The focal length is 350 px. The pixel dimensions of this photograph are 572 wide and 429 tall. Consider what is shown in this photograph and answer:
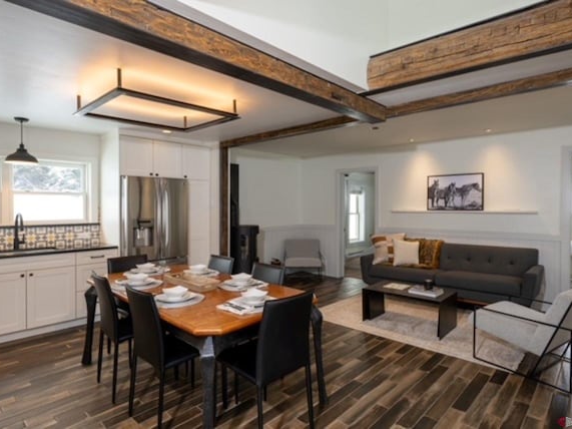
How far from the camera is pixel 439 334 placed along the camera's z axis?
12.1 ft

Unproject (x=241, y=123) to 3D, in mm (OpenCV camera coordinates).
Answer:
(-531, -1097, 4251)

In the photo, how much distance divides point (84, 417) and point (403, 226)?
520cm

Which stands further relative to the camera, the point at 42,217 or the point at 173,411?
the point at 42,217

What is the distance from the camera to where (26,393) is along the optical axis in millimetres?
2754

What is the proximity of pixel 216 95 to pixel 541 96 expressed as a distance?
303cm

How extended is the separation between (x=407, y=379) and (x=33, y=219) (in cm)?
467

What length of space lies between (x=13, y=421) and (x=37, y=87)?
2501 mm

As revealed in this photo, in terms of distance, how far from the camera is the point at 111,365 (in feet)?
10.5

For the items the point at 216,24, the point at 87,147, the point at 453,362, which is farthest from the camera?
the point at 87,147

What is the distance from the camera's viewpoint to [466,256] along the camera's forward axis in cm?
512

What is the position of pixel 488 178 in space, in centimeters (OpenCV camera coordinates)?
(308, -54, 524)

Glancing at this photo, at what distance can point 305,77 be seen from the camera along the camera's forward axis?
2.68m

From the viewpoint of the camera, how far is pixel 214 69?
2216 millimetres

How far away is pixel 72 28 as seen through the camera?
6.39 feet

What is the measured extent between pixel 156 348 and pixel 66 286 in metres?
2.61

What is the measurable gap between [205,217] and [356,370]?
3.19m

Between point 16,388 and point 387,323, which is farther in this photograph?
point 387,323

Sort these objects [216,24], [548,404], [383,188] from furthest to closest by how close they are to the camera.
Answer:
[383,188] → [548,404] → [216,24]

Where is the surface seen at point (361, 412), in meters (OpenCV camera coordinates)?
(0.53, 1.38, 2.44)

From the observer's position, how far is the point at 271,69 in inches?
95.4

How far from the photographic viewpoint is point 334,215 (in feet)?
23.5

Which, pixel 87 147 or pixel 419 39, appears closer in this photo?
pixel 419 39
